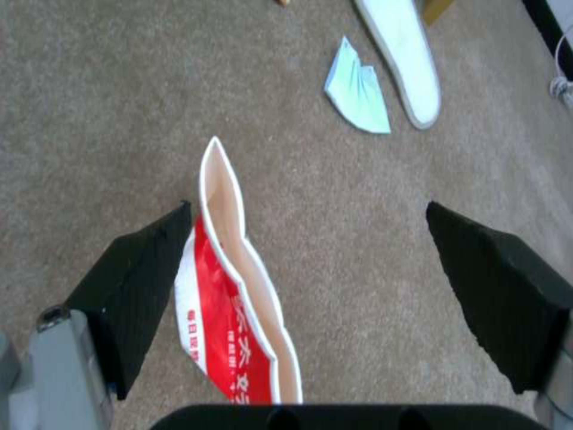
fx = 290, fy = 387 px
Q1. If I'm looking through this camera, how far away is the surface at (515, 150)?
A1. About 748 mm.

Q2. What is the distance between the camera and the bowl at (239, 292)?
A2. About 212 mm.

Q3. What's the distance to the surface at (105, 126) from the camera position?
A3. About 268 mm.

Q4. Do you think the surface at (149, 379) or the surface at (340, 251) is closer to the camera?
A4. The surface at (149, 379).

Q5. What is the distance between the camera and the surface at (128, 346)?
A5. About 76 mm.

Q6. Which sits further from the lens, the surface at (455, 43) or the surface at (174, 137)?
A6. The surface at (455, 43).

